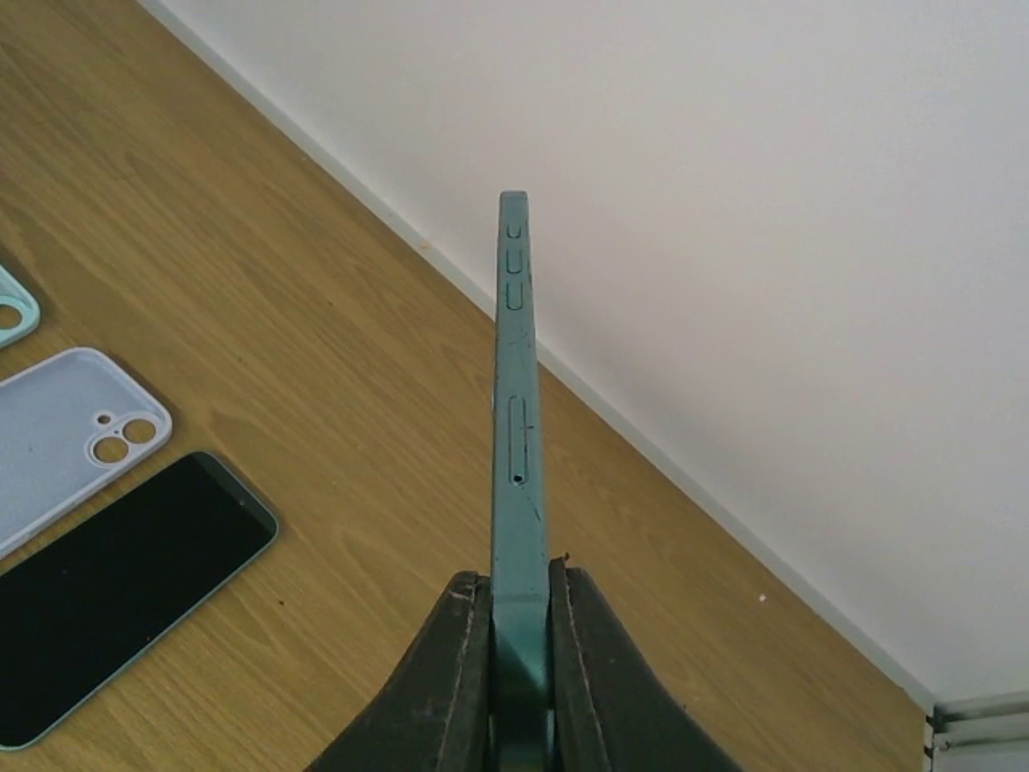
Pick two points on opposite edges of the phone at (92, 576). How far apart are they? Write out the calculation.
True size ≈ 7.0 cm
Opposite edges: (60, 537), (149, 646)
Apparent size = √((149 − 60)² + (646 − 537)²) = 141 px
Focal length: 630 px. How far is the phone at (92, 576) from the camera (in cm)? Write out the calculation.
Depth = focal length × true size / apparent size = 630 × 7.0 / 141 = 31.3 cm
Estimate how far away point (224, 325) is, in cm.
41.5
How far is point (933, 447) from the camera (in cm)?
43.6
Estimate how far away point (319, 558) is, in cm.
36.4
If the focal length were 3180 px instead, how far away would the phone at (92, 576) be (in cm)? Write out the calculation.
Depth = focal length × true size / apparent size = 3180 × 7.0 / 141 = 157.9 cm
